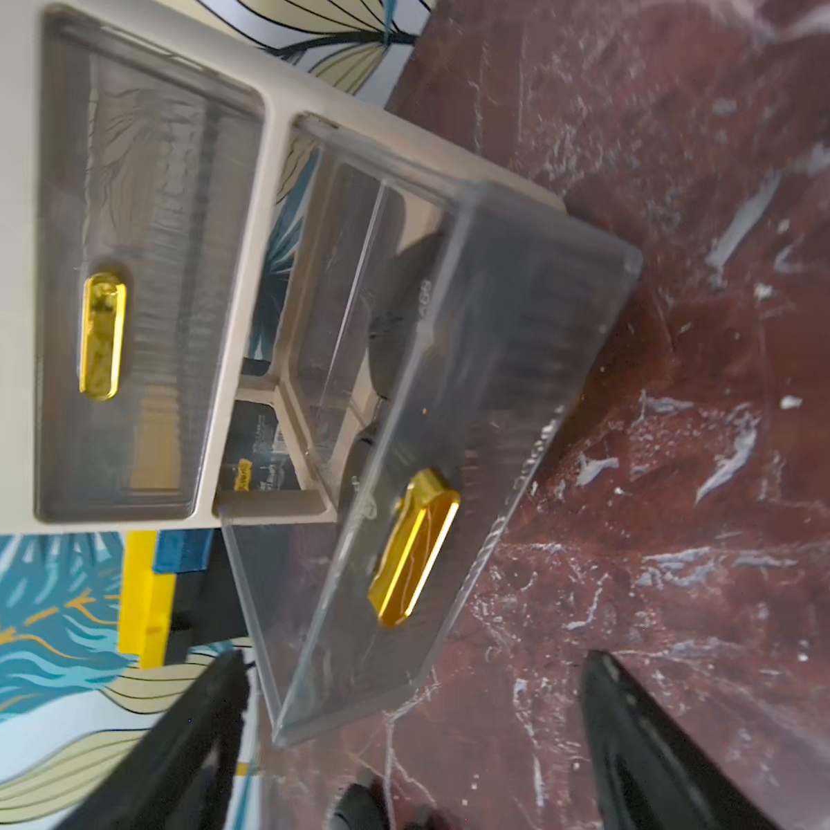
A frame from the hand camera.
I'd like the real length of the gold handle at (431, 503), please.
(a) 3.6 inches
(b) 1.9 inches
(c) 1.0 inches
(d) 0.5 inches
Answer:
b
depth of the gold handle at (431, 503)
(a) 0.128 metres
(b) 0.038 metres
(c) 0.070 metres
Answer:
a
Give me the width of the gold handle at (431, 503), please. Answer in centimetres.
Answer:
1.5 centimetres
